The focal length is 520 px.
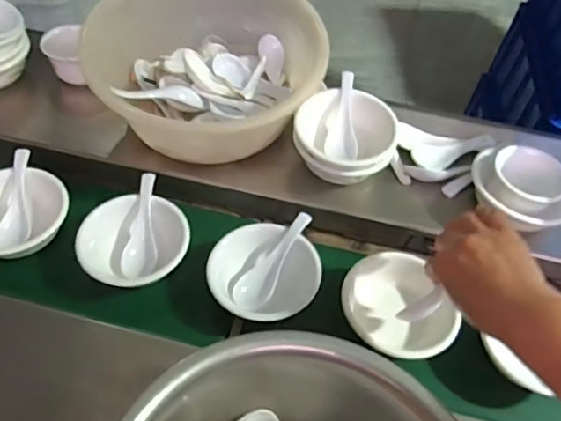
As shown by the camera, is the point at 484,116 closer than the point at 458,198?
No

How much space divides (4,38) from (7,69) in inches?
1.46

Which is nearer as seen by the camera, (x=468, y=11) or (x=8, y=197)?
(x=8, y=197)

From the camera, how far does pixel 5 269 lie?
21.23 inches

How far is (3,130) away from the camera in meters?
0.682

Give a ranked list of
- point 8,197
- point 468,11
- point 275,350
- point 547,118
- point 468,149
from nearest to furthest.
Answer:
point 275,350, point 8,197, point 468,149, point 547,118, point 468,11

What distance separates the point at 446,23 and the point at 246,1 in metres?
2.166

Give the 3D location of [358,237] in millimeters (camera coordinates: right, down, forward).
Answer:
(92, 33, 611)

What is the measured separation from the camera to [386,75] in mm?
2230

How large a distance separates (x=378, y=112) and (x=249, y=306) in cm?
26.3

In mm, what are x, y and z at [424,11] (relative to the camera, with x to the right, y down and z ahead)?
(679, -939, 2501)

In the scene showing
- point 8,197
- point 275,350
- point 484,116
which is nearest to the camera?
point 275,350

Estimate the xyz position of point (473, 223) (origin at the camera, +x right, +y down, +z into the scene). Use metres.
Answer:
(0.161, 0.011, 0.437)

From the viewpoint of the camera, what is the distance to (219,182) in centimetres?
61.3

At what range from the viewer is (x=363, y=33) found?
2.331 meters

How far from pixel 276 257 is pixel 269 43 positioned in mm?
282

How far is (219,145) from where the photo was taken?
0.552 meters

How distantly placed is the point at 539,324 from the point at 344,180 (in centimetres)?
28.1

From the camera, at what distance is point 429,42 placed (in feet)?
8.351

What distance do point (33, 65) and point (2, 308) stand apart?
0.369 metres

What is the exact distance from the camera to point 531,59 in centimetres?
125.9

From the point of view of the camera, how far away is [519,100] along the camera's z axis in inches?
49.80

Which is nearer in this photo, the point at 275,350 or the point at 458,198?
the point at 275,350
